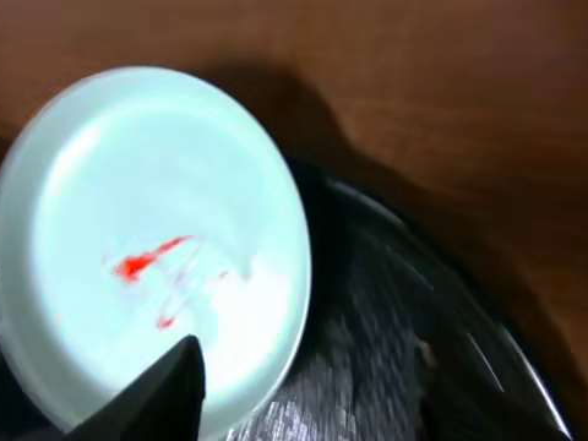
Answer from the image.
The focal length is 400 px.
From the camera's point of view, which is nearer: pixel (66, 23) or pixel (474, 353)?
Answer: Pixel (474, 353)
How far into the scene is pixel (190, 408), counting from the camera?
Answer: 8.4 centimeters
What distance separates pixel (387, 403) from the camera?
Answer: 17.6 centimeters
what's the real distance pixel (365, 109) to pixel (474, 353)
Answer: 12.4 centimeters
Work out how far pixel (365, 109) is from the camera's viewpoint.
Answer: 20.4 centimeters
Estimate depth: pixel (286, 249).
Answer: 18.6 centimeters
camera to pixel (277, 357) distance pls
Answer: 18.3 centimeters
